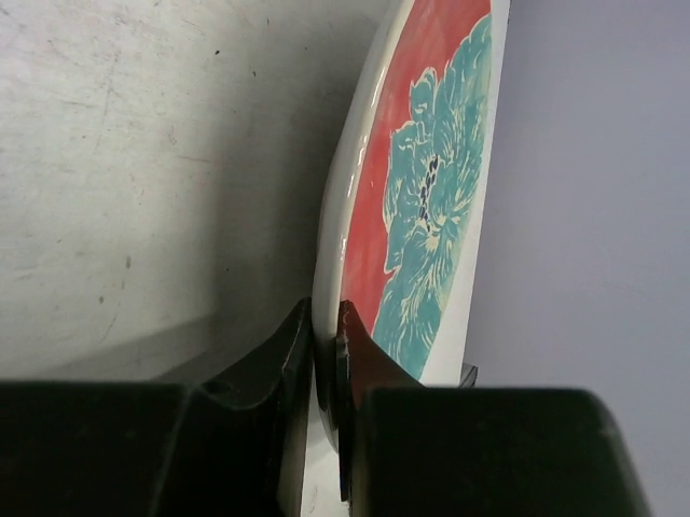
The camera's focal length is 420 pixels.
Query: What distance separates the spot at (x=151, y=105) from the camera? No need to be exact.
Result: 10 centimeters
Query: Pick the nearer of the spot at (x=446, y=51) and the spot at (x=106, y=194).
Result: the spot at (x=106, y=194)
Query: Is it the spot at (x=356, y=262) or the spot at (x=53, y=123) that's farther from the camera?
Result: the spot at (x=356, y=262)
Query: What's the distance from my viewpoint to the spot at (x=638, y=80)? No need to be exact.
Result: 42 centimeters
